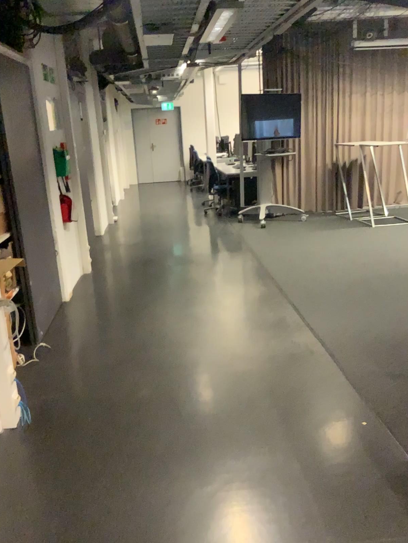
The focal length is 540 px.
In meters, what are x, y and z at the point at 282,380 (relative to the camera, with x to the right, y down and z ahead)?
(0.47, 0.66, 3.23)

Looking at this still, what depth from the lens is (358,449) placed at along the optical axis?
8.26ft

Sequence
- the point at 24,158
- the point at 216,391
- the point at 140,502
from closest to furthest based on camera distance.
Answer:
the point at 140,502 → the point at 216,391 → the point at 24,158

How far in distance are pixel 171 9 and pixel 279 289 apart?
2.70 metres

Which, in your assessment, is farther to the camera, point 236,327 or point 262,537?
point 236,327

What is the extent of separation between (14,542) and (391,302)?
342cm

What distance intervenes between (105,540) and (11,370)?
1160 mm

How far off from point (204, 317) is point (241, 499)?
7.21 feet

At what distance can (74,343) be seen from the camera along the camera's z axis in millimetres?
3952

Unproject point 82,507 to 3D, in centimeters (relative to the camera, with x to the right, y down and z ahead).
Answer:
(-51, 99, 223)

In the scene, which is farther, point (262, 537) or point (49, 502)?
point (49, 502)

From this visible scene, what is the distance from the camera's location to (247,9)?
327 cm

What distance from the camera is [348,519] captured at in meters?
2.08

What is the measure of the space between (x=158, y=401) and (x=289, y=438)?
32.0 inches

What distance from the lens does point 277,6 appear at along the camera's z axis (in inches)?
130

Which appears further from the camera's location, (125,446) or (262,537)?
(125,446)

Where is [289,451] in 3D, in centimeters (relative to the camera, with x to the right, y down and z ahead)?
(41, 85, 254)

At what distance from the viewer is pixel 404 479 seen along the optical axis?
2297 millimetres

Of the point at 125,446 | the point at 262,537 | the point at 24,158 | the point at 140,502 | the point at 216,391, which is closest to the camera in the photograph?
the point at 262,537

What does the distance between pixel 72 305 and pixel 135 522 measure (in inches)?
114

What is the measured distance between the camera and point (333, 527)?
204cm

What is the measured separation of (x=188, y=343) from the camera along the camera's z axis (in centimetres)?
386

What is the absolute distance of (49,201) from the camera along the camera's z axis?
4806 millimetres
